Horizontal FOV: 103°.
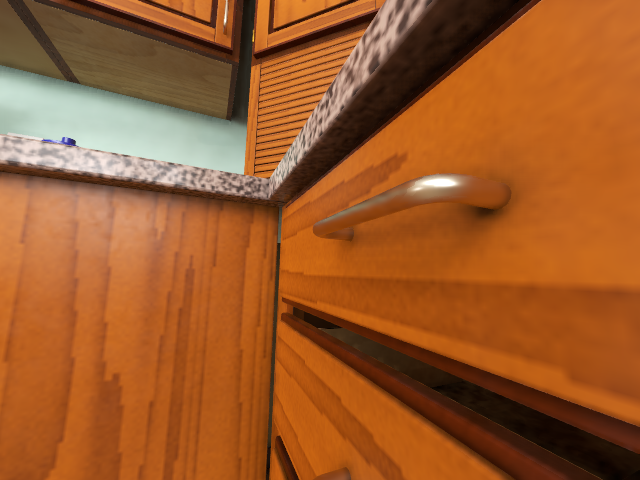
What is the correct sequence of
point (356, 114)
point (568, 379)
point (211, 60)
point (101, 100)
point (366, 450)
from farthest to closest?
point (101, 100) → point (211, 60) → point (356, 114) → point (366, 450) → point (568, 379)

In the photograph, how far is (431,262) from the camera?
0.403ft

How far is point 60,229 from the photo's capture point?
0.36m

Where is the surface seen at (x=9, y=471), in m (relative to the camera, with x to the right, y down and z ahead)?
(-0.383, 0.285, 0.316)

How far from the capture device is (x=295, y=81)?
0.71 m

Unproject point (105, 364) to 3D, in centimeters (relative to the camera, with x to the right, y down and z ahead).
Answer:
(-30.4, 17.6, 36.3)

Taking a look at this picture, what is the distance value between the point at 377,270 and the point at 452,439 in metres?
0.09

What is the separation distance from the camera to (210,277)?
42.9 centimetres

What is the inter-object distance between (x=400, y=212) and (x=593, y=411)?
10.3cm

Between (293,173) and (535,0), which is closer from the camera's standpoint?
(535,0)

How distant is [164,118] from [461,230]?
1174mm

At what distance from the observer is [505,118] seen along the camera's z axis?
3.78 inches

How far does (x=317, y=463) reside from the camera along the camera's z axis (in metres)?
0.22

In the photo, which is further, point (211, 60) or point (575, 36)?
point (211, 60)

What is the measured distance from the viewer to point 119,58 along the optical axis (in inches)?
30.15

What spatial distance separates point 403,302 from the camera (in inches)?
5.45

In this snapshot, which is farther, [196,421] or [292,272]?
[196,421]

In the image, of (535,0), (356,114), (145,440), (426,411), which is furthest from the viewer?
(145,440)

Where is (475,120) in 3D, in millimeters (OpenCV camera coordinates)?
(65, -50, 107)

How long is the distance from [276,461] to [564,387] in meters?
0.37

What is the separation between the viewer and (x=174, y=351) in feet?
1.30

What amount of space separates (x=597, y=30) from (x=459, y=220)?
0.07 meters

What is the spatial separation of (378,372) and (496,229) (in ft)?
0.38
